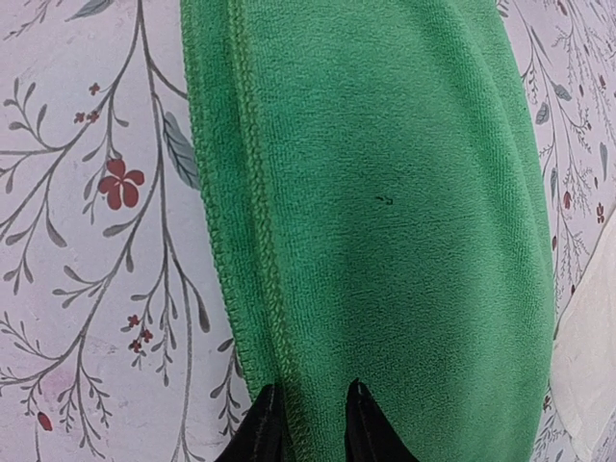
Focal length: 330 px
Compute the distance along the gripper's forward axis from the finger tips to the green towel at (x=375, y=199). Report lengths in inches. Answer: around 1.5 in
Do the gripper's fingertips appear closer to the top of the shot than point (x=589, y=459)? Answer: yes
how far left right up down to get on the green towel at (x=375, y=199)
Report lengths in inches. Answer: 0.8 in right, 2.0 in up
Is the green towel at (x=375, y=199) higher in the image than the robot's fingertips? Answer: yes
